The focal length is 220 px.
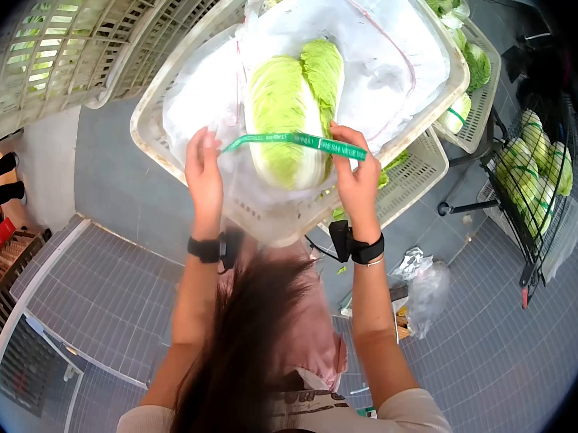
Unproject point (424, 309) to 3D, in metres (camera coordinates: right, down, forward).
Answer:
(1.120, 0.741, 1.449)

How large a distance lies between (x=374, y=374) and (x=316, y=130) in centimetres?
37.0

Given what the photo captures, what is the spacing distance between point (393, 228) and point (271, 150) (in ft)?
4.495

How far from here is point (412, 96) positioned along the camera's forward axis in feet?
1.038

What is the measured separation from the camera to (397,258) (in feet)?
5.068

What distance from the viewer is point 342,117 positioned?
0.357 metres

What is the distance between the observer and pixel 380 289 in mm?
323

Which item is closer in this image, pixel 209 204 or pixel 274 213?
pixel 209 204

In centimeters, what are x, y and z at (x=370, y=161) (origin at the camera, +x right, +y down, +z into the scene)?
(10.8, -7.2, 27.3)

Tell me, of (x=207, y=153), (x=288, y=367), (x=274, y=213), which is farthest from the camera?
(x=274, y=213)

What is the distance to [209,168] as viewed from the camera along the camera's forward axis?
0.298 metres

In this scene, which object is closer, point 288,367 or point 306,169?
point 306,169

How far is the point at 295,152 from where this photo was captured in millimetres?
298

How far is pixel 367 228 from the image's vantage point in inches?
12.06

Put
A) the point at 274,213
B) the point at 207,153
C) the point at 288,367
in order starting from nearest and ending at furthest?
the point at 207,153, the point at 288,367, the point at 274,213

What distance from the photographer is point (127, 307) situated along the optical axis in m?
0.921

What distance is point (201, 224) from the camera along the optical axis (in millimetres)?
306

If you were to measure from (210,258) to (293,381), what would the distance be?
0.906 ft

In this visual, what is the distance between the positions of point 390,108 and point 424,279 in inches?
68.36

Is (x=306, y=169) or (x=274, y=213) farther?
(x=274, y=213)

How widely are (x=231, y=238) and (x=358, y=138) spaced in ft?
0.813

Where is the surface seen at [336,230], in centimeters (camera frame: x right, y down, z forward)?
(7.8, 2.3, 35.9)

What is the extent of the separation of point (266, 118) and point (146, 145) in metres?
0.243
